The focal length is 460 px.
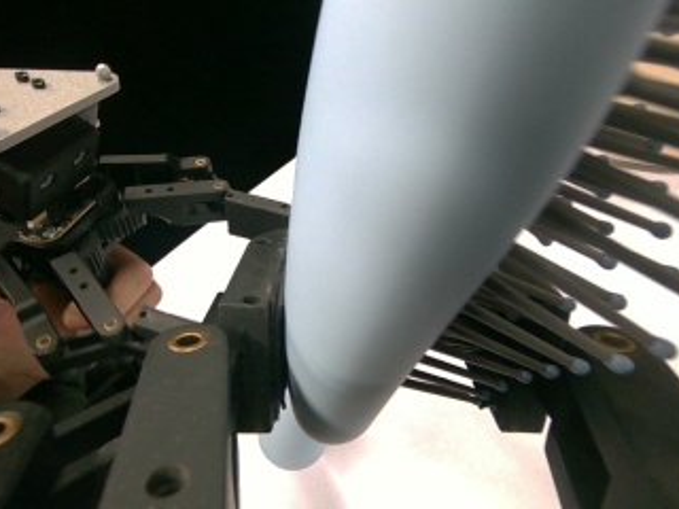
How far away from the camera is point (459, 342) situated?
8.0 cm

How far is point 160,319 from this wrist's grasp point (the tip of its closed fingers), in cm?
10.0

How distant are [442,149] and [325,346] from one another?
0.124 ft

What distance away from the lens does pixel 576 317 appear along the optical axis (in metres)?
0.213

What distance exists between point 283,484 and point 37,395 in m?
0.157

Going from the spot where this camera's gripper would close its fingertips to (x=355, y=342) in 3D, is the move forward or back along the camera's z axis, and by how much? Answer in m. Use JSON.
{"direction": "back", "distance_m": 0.046}

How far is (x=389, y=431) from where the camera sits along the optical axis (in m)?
0.220

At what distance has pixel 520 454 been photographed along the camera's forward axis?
0.607 feet

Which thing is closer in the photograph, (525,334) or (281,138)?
(525,334)

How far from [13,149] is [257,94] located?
929 millimetres

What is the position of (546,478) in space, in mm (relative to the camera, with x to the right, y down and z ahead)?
(79, 85, 175)

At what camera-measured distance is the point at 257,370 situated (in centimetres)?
7.9

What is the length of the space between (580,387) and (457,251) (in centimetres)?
3.2

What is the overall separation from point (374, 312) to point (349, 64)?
31mm

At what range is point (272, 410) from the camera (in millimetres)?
80

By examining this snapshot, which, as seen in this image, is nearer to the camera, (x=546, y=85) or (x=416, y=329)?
(x=546, y=85)

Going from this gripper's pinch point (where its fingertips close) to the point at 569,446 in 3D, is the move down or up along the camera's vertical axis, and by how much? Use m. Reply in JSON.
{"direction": "down", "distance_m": 0.021}

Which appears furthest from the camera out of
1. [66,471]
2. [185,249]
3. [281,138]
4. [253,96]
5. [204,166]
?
[281,138]

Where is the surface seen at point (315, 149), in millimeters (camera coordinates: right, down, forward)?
(-3, -12, 53)

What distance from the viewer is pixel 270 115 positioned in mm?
1086

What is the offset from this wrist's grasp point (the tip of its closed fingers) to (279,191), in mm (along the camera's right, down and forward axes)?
(-71, -72, 371)

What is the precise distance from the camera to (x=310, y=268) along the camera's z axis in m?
0.062

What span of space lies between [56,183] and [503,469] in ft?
0.716

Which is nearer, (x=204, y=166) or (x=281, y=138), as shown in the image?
(x=204, y=166)

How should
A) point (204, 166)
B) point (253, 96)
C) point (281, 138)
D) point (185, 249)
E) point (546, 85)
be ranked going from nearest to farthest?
point (546, 85) < point (204, 166) < point (185, 249) < point (253, 96) < point (281, 138)

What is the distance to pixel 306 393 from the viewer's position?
3.21 inches

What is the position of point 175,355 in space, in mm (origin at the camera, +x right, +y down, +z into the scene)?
(-25, 15, 70)
